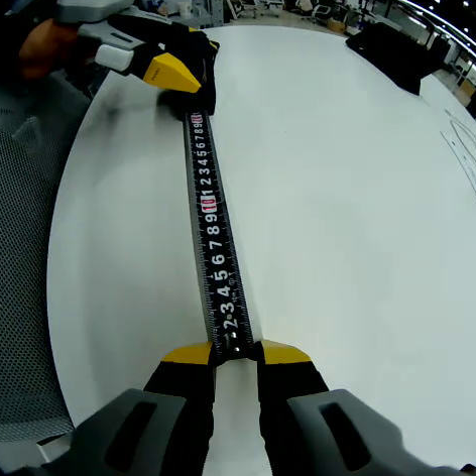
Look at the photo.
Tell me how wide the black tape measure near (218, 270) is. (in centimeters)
2.6 centimeters.
